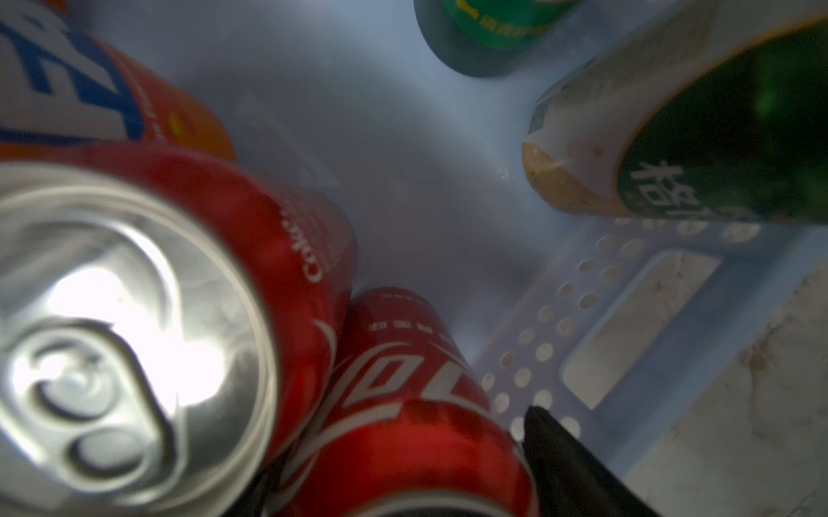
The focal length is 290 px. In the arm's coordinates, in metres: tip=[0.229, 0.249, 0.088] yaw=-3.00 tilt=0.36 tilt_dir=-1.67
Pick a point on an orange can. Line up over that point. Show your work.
Orange can: pixel (79, 94)
Spot straight below the gripper: (399, 338)
Offset right in the picture ≈ -0.073 m
Offset up in the picture ≈ 0.086 m
Picture right, in the arm's axes = (cos(yaw), sin(yaw)) = (cos(-3.00), sin(-3.00)) = (-0.990, -0.141)
Picture up, in the arm's axes = (-sin(yaw), cos(yaw)) = (0.141, -0.990)
Move = offset right · picture right + offset up · picture up = -0.073 · (-0.990, -0.141) + 0.086 · (0.141, -0.990) = (0.084, -0.075) m
Target = tip + move = (0.229, 0.249) + (0.084, -0.075) = (0.313, 0.174) m
Length of the move = √(0.084² + (-0.075)²) = 0.113 m
Already lined up (within 0.02 m)? 0.113 ≥ 0.02, so no
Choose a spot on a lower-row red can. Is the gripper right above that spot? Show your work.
Lower-row red can: pixel (177, 275)
Spot straight below the gripper: (399, 338)
Offset right in the picture ≈ -0.041 m
Offset up in the picture ≈ 0.053 m
Picture right, in the arm's axes = (cos(yaw), sin(yaw)) = (cos(-3.00), sin(-3.00)) = (-0.990, -0.141)
Picture up, in the arm's axes = (-sin(yaw), cos(yaw)) = (0.141, -0.990)
Move = offset right · picture right + offset up · picture up = -0.041 · (-0.990, -0.141) + 0.053 · (0.141, -0.990) = (0.048, -0.047) m
Target = tip + move = (0.229, 0.249) + (0.048, -0.047) = (0.277, 0.202) m
Length of the move = √(0.048² + (-0.047)²) = 0.067 m
Lined up (within 0.02 m)? 0.067 ≥ 0.02, so no
